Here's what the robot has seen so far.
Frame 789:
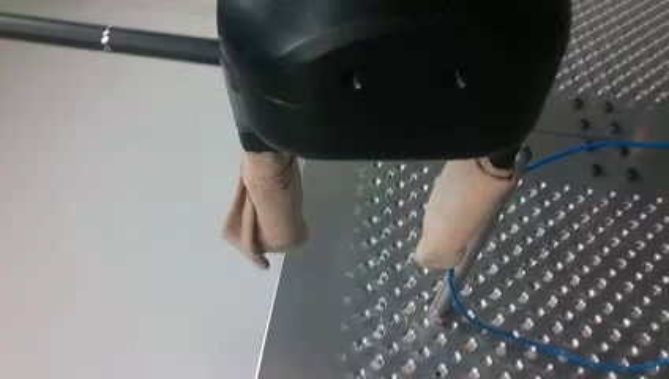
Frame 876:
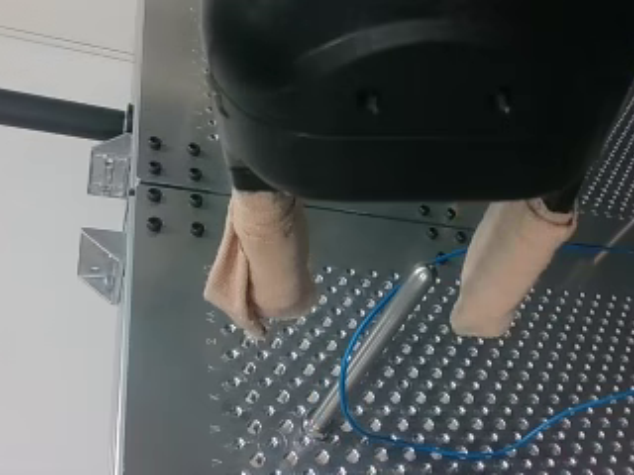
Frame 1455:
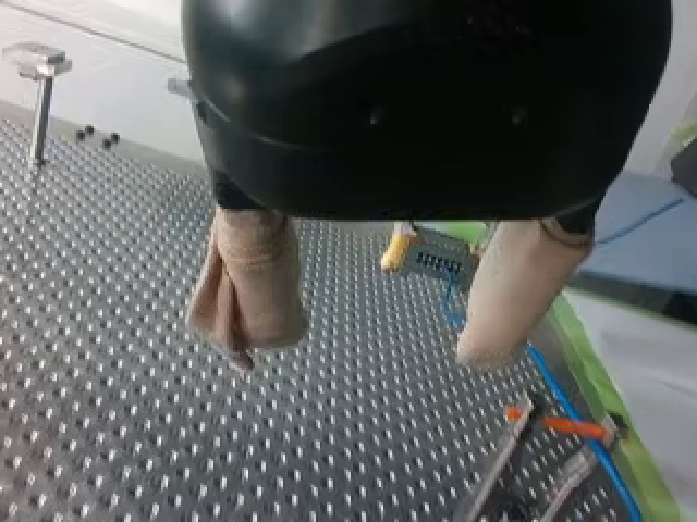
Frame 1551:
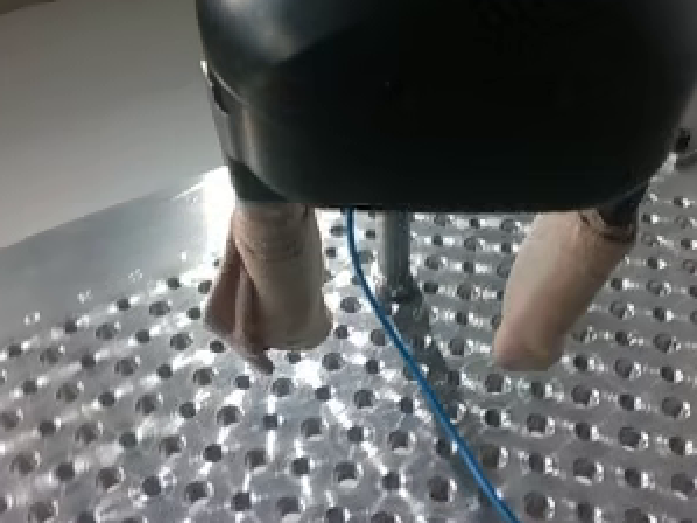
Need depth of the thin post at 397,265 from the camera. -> ~26.1 centimetres
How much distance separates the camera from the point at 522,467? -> ~21.3 centimetres
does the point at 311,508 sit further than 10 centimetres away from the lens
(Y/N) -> Y
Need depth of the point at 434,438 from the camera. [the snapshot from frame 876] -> ~39.7 centimetres
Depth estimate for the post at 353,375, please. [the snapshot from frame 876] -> ~32.4 centimetres
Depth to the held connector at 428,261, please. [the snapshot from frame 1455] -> ~38.6 centimetres
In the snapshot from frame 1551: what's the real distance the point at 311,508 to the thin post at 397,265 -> ~9.4 centimetres
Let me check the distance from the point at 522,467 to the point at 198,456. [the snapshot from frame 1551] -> ~10.0 centimetres
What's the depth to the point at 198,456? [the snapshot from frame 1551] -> ~22.2 centimetres
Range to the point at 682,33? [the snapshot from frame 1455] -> ~140.0 centimetres
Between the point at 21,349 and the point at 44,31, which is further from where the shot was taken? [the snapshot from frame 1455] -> the point at 44,31
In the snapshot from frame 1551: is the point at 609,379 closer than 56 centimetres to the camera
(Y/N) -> Y
